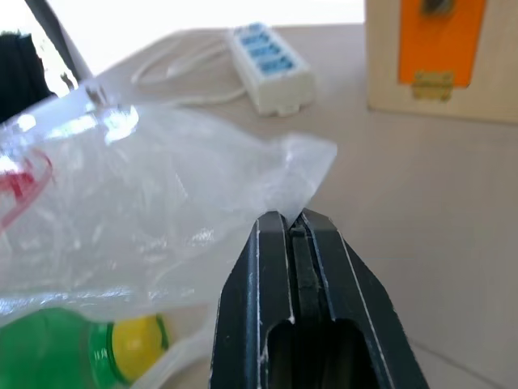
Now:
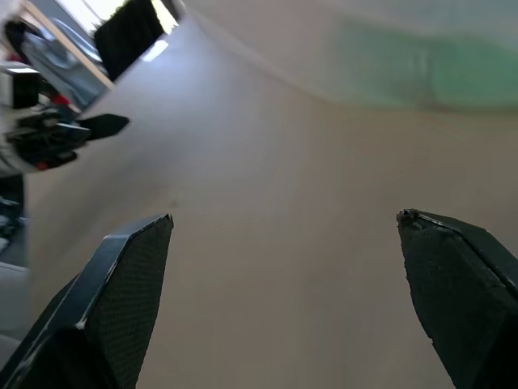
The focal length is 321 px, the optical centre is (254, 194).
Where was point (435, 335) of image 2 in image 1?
on the gripper
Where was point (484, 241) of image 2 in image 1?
on the gripper
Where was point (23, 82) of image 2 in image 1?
out of view
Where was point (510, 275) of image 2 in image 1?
on the gripper
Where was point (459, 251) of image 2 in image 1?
on the gripper
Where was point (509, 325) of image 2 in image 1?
on the gripper
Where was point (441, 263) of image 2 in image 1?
on the gripper
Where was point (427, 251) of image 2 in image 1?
on the gripper
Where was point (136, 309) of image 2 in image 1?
on the gripper
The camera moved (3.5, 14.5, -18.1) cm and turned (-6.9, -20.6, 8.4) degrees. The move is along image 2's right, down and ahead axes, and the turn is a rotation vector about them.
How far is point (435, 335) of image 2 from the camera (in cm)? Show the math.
Match in image 1: it moves with the camera, so can't triangulate
Depth by eye ≈ 7.9 cm
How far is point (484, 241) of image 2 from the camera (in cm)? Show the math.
Match in image 1: it moves with the camera, so can't triangulate
Depth by eye ≈ 6.8 cm
